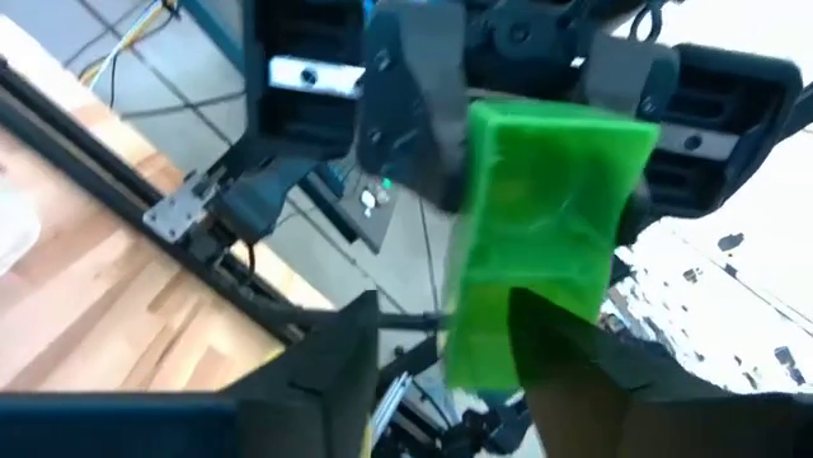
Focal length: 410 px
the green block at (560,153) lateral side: right
